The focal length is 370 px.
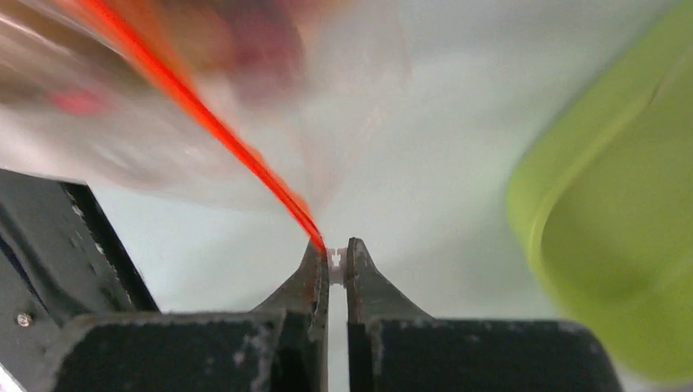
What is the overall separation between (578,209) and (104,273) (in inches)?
16.04

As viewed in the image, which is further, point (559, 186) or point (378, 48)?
point (378, 48)

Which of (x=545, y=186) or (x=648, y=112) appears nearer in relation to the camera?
(x=545, y=186)

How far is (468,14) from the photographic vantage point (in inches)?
10.56

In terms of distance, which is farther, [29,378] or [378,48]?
[29,378]

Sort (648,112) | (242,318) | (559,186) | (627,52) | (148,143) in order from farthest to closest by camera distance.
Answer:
(648,112) > (627,52) > (148,143) > (559,186) > (242,318)

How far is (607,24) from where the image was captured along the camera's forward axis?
0.945 ft

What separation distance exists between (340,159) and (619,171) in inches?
9.99

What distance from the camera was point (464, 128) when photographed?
0.298 m

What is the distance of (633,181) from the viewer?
1.119 ft

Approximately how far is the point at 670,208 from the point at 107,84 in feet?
1.608

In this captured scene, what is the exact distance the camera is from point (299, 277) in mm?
98

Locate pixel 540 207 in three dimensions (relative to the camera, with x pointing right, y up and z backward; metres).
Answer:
(0.126, -0.007, -0.243)

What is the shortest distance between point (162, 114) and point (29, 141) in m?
0.089

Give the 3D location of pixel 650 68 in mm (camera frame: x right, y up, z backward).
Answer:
(194, 81, -238)

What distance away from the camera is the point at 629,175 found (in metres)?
0.338

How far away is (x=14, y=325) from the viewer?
283 millimetres

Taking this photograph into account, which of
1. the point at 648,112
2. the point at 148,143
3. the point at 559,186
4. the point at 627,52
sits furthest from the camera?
the point at 648,112

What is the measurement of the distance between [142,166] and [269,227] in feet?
0.337

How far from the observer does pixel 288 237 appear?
30.4 cm

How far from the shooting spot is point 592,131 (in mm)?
242

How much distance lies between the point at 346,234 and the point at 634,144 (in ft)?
0.868

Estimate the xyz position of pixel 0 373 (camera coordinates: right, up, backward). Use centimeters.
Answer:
(-28.3, -14.5, -29.7)
